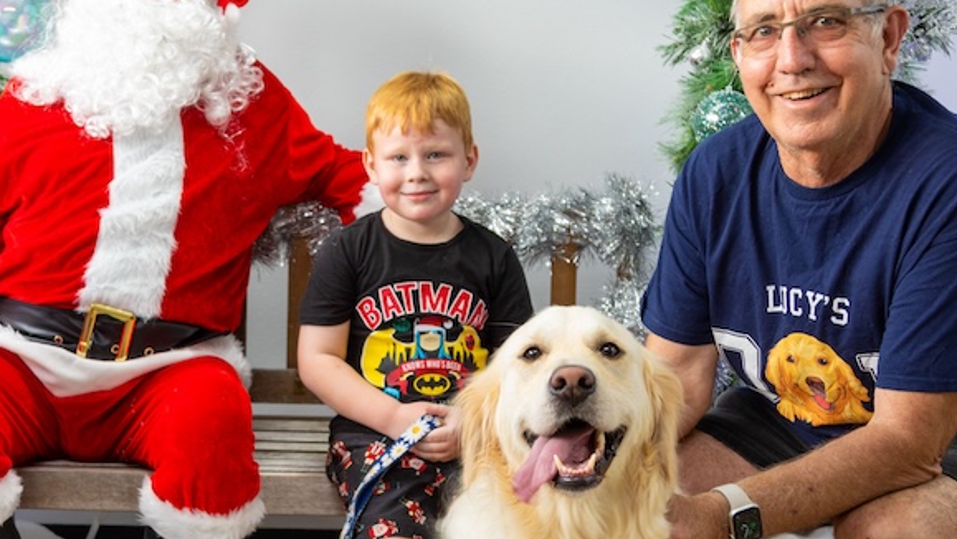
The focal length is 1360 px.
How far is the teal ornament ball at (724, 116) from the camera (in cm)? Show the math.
Edges: (691, 125), (745, 96)
Physical size ≈ 12.4 cm
Size in the image = √((745 − 691)² + (125 − 96)²) = 61 px
Distance = focal length × physical size ÷ size in the image = 1360 × 12.4 ÷ 61 = 276.5 cm
